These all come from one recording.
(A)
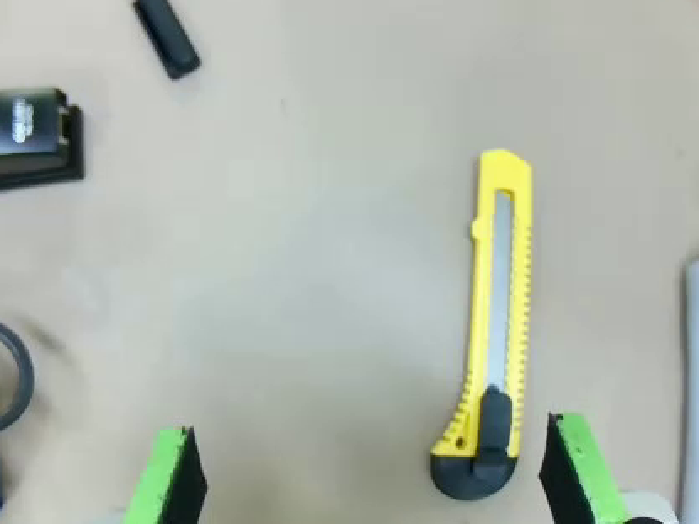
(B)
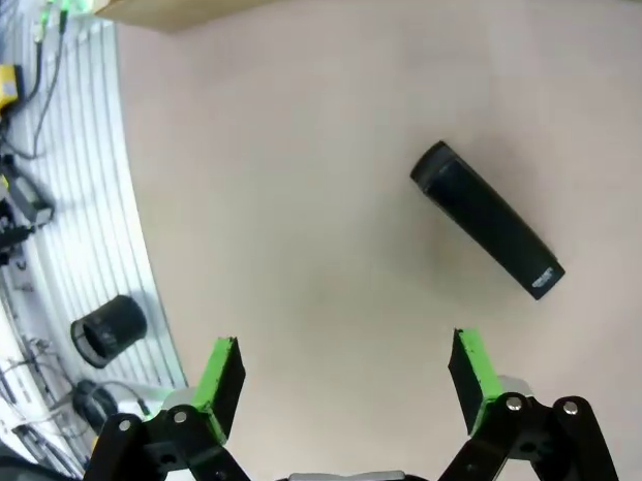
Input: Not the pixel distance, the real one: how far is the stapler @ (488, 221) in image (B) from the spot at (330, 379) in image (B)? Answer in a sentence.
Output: The stapler @ (488, 221) in image (B) and the spot at (330, 379) in image (B) sit about 192 millimeters from each other.
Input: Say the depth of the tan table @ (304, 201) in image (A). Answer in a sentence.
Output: The depth of the tan table @ (304, 201) in image (A) is 252 millimeters.
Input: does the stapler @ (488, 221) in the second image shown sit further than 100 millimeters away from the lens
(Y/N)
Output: Y
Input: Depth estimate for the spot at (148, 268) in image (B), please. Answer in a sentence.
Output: The photo places the spot at (148, 268) in image (B) at a depth of 514 millimeters.
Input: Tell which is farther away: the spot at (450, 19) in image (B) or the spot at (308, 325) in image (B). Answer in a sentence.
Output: Ranking the spot at (450, 19) in image (B) and the spot at (308, 325) in image (B) by depth, the farther comes out as the spot at (308, 325) in image (B).
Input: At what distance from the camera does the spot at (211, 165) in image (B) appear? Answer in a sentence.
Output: The photo places the spot at (211, 165) in image (B) at a depth of 285 millimeters.
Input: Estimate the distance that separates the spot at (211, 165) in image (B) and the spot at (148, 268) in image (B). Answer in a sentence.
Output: Measured in 3D, the distance from the spot at (211, 165) in image (B) to the spot at (148, 268) in image (B) is 301 millimeters.
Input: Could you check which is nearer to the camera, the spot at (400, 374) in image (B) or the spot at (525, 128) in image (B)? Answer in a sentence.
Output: Measured from the camera, the closer of the spot at (400, 374) in image (B) and the spot at (525, 128) in image (B) is the spot at (525, 128) in image (B).
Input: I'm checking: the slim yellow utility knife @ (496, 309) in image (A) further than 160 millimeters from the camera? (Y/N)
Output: Y
